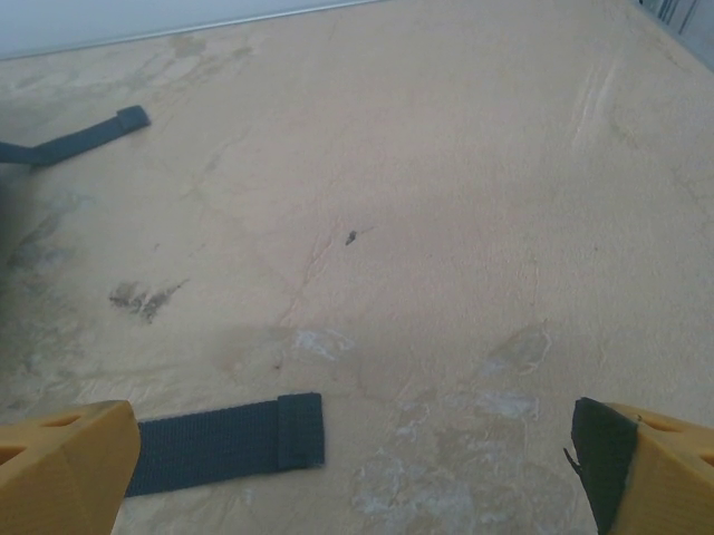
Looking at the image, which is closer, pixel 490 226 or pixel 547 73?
pixel 490 226

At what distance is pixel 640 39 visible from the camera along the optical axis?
0.282 meters

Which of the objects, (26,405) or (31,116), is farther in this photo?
(31,116)

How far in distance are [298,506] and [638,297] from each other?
0.147 metres

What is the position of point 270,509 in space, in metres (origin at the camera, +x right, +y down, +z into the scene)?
(-0.027, 0.078, 0.139)

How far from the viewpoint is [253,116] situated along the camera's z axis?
0.275 m

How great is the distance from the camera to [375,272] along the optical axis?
0.627ft

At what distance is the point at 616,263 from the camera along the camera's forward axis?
0.181 meters

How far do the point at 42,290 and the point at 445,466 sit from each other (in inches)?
7.68

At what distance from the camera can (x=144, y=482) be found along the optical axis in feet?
0.484

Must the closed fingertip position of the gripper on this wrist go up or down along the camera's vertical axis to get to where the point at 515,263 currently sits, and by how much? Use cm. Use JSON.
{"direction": "up", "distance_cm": 3.4}

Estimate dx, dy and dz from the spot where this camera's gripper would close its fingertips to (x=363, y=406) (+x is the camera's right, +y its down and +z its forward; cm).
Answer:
(0.2, 1.6, 6.2)

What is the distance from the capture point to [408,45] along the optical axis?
1.012 feet

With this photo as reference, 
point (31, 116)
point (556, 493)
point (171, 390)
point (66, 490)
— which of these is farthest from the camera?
point (31, 116)

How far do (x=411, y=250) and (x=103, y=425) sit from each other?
14.0 centimetres

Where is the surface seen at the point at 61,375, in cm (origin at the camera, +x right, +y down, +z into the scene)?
(-11.8, 4.5, 17.6)

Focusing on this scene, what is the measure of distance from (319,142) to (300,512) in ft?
0.613

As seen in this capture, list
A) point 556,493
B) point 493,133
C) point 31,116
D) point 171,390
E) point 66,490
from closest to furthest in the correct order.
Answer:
1. point 66,490
2. point 556,493
3. point 171,390
4. point 493,133
5. point 31,116

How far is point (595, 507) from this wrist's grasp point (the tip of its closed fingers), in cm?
5.0

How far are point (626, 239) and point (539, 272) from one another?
43 mm

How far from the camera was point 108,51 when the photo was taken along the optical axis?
13.93 inches

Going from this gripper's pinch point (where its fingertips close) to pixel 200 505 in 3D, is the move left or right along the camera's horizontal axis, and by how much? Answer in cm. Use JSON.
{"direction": "left", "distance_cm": 5.1}

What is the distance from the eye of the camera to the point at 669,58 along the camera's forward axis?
0.871 ft

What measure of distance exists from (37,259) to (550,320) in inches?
9.49

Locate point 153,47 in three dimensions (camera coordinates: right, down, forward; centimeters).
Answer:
(-16.1, -17.5, 35.0)

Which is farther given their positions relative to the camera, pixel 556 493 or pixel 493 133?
pixel 493 133

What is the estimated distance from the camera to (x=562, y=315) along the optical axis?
169 mm
